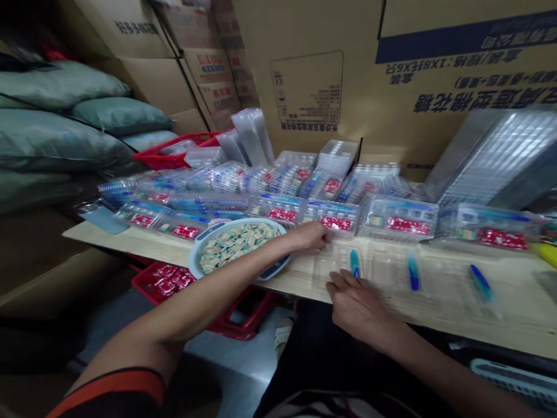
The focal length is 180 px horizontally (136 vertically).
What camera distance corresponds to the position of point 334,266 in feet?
1.37

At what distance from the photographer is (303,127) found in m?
0.69

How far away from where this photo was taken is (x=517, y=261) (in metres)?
0.35

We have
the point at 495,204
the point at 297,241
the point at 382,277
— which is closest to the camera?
the point at 297,241

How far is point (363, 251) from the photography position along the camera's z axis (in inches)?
17.50

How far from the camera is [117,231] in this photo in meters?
0.70

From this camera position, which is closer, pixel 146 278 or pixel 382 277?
pixel 382 277

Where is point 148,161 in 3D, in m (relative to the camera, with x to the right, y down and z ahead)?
(-0.673, -0.332, 1.048)

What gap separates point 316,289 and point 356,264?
0.382ft

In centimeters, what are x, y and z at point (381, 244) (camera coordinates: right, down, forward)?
(26.7, 12.0, 45.1)

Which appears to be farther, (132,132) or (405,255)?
(132,132)

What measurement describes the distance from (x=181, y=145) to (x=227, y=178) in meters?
0.66

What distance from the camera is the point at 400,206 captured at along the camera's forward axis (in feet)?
1.32

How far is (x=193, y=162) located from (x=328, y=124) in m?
0.66

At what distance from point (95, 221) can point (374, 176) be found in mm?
948

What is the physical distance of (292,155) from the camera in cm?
72.1

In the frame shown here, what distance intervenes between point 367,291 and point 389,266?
148mm

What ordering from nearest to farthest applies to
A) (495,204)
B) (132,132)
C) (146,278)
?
(495,204) → (146,278) → (132,132)

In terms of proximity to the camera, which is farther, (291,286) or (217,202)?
(217,202)

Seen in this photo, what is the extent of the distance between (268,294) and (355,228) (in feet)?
2.07

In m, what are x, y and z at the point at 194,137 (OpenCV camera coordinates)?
(-0.527, -0.609, 1.250)

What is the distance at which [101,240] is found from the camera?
0.70m

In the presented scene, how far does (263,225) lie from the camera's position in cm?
50.1
